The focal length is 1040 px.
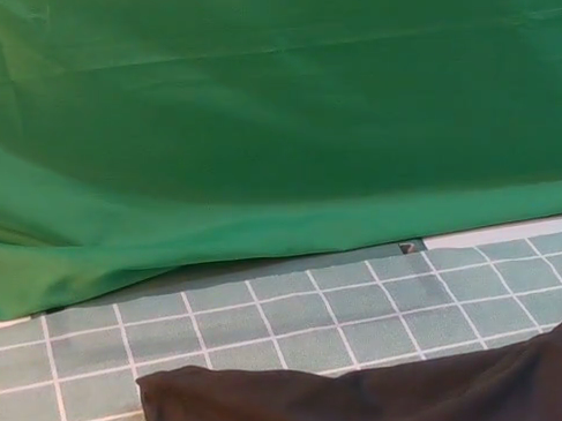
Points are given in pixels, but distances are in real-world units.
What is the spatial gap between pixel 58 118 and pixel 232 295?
175 millimetres

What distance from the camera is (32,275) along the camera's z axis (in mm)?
749

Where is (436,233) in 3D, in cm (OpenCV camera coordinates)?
(12.8, 1.9, 84.9)

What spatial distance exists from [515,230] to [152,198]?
0.988 feet

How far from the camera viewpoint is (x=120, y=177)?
2.543 feet

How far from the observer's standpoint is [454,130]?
0.829 metres

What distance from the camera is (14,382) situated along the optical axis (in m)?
0.694

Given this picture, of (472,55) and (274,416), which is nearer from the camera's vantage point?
(274,416)

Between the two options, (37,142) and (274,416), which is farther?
(37,142)

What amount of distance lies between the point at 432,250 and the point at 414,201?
0.046 metres

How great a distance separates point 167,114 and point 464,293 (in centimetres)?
25.9

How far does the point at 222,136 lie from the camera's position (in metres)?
0.780

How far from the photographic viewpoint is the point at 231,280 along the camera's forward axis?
31.03 inches

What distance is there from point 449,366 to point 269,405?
0.447ft

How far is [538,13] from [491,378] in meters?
0.300

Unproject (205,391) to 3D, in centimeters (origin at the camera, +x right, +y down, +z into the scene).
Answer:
(-4.5, 11.2, 65.5)

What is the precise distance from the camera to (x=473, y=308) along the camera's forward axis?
773 mm

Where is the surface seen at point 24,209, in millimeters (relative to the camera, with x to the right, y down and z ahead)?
(-176, -1, 752)

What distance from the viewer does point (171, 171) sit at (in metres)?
0.783

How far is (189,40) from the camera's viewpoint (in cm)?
73.3
